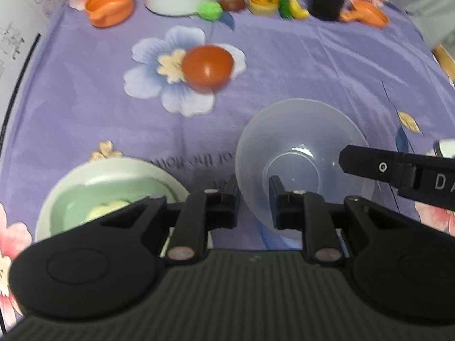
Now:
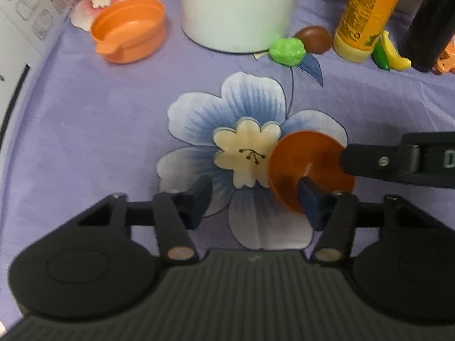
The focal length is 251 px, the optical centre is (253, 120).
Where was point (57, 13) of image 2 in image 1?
[58, 0]
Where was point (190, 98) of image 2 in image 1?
[146, 41]
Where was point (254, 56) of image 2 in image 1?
[189, 17]
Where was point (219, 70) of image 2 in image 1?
[166, 26]
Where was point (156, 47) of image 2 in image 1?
[126, 16]
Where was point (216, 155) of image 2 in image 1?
[158, 68]
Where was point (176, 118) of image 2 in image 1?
[136, 51]
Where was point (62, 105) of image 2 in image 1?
[66, 53]
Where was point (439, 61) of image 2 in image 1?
[343, 13]
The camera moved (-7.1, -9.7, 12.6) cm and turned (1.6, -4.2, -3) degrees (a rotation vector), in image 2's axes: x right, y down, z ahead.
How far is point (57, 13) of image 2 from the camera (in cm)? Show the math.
Match in image 1: (58, 0)
Lens distortion: too large to triangulate
Estimated depth ≈ 25.8 cm
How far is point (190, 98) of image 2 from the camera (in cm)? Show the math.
Match in image 1: (146, 41)
Lens distortion: too large to triangulate
Estimated depth ≈ 23.3 cm
